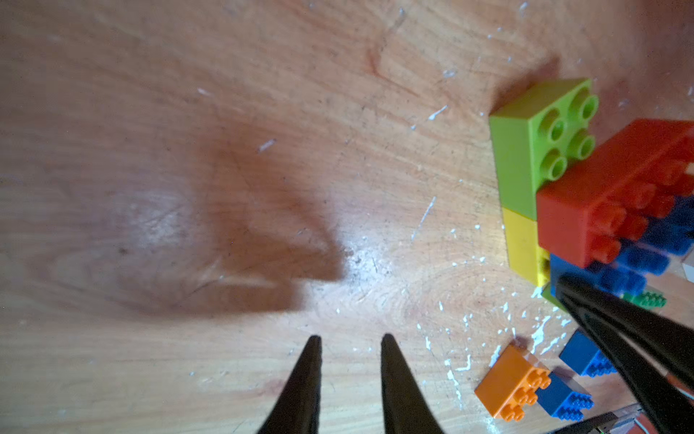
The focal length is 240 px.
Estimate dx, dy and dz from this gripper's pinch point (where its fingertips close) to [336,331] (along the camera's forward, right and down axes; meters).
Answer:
(0.025, -0.007, 0.005)

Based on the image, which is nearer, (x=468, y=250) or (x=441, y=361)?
(x=468, y=250)

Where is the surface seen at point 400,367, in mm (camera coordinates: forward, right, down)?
(76, 16, 46)

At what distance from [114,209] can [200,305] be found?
0.041 m

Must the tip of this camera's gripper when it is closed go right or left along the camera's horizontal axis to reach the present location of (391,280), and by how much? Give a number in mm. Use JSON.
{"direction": "right", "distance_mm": 21}

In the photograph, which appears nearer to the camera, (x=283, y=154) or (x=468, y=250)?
(x=283, y=154)

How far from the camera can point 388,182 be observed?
10.1 centimetres

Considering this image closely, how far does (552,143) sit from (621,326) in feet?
0.291

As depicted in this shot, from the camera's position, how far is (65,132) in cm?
6.2

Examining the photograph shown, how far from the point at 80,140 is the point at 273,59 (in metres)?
0.055

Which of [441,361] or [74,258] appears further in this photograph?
[441,361]

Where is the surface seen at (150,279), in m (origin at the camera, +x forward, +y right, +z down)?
(0.082, -0.067, 0.022)

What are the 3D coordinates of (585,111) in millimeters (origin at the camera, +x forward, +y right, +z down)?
(101, 98, -39)

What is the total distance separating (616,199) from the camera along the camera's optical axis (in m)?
0.097

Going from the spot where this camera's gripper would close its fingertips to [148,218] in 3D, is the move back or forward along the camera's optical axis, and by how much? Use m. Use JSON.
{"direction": "back", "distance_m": 0.020}

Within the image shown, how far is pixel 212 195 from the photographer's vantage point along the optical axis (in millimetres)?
79

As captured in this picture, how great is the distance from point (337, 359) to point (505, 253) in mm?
114

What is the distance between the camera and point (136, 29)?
6.0cm

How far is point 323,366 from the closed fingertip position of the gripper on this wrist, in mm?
43

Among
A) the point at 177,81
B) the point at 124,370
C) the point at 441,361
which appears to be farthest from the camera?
the point at 441,361

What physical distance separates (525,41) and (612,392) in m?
0.554

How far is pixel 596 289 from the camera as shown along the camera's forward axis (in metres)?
0.116

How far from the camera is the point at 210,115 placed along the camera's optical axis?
72 mm

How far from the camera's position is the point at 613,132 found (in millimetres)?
145

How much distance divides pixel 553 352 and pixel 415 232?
0.743 ft

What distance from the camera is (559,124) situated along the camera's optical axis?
0.099 meters

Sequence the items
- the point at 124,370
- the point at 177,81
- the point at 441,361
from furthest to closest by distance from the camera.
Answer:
the point at 441,361 → the point at 124,370 → the point at 177,81
